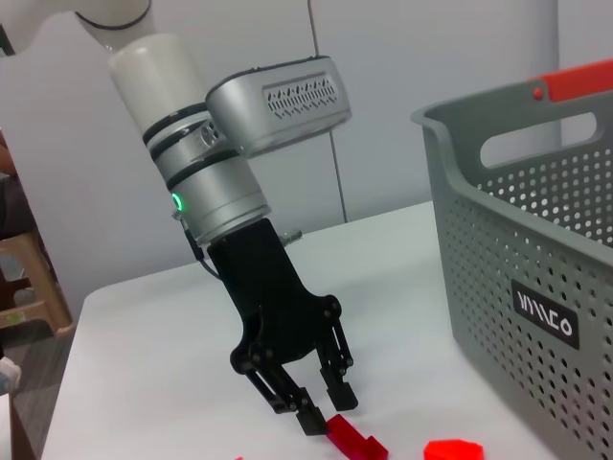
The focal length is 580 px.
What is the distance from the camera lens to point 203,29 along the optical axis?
0.688 m

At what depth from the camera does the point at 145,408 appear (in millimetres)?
486

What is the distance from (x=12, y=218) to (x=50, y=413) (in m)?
0.816

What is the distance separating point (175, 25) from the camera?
68.1 cm

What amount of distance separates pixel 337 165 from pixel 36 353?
1926mm

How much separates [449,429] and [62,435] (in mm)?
305

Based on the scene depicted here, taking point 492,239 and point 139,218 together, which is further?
point 139,218

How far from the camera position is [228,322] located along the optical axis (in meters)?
0.596

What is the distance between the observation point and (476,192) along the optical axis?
0.359 m

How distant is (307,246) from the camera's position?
2.424ft

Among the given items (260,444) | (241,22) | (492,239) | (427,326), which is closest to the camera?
(492,239)

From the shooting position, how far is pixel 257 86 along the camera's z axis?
1.098ft

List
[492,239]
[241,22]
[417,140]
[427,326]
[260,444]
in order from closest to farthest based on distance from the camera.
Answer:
[492,239]
[260,444]
[427,326]
[241,22]
[417,140]

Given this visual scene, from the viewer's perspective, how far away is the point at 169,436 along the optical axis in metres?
0.447

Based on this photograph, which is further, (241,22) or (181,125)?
(241,22)

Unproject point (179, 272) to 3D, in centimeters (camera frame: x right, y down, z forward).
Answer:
(-17.0, 5.2, 74.2)

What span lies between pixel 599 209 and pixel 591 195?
0.016m

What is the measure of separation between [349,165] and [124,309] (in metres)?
0.340

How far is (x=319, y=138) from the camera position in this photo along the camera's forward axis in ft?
2.498

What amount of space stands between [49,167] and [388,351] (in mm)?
483

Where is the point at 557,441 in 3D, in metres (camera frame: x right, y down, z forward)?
(0.144, 0.122, 0.343)

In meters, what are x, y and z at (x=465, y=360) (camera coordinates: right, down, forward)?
(0.122, 0.102, 0.465)

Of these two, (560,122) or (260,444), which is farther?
(560,122)
